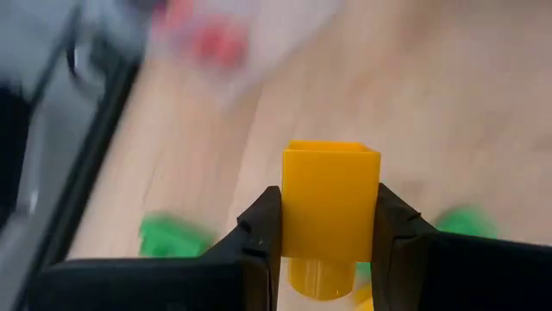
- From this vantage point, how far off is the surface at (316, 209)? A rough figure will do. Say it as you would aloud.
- eighty-nine millimetres
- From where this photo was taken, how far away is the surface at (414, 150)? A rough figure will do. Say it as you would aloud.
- two hundred eighty-nine millimetres
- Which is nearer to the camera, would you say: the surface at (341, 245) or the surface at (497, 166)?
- the surface at (341, 245)
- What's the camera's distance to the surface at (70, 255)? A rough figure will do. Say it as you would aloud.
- two hundred eighty-six millimetres
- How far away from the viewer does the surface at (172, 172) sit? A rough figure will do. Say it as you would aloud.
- three hundred three millimetres
